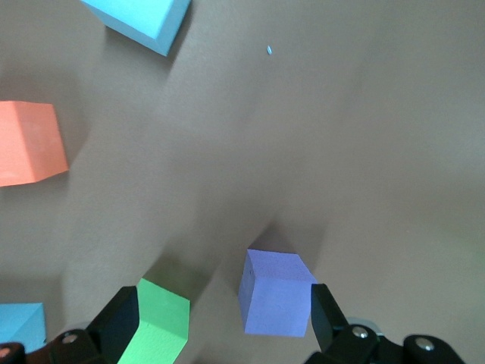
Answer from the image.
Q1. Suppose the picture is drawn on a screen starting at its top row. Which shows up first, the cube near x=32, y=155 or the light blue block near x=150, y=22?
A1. The light blue block

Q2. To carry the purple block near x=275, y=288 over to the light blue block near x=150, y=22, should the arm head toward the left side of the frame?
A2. Yes

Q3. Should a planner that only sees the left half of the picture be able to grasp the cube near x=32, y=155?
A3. Yes

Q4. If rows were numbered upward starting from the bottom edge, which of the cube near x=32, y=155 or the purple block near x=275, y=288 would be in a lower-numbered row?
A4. The purple block

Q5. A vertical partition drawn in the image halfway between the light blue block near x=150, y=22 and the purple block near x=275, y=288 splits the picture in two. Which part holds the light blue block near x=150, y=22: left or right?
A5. Left

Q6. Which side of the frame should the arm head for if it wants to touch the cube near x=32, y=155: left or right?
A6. Left

